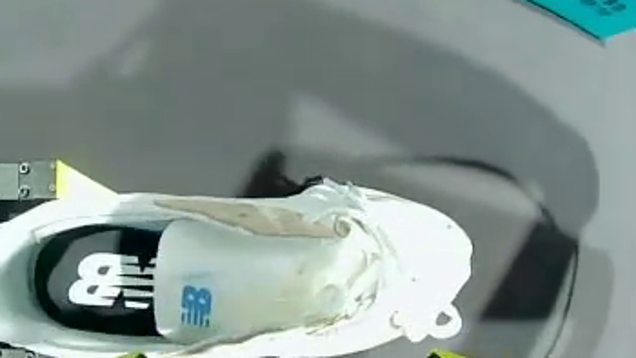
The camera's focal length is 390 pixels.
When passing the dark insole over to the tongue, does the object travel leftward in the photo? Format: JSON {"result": "no"}
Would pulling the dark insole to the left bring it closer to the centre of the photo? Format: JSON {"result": "no"}
